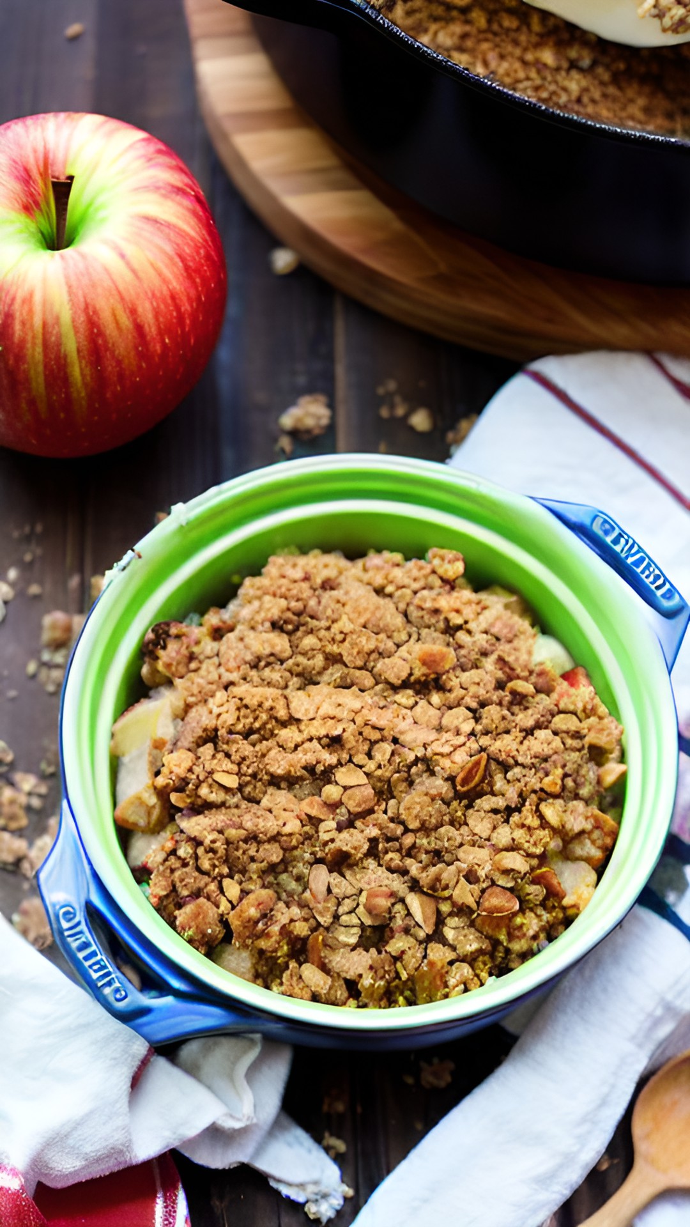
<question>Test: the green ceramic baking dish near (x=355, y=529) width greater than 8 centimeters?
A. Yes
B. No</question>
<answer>A</answer>
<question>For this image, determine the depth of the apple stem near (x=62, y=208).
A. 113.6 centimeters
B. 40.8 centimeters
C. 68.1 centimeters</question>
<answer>B</answer>
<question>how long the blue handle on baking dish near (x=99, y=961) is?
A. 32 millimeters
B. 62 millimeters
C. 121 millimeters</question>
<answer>B</answer>
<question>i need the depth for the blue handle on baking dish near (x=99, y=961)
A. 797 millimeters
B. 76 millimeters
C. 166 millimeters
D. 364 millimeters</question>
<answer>D</answer>
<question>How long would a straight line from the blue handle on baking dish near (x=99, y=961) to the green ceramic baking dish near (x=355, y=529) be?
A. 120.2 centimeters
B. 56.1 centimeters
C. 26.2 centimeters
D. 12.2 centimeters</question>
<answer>D</answer>
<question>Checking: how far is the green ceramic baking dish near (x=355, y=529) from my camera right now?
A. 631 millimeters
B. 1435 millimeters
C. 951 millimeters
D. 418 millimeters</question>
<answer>D</answer>
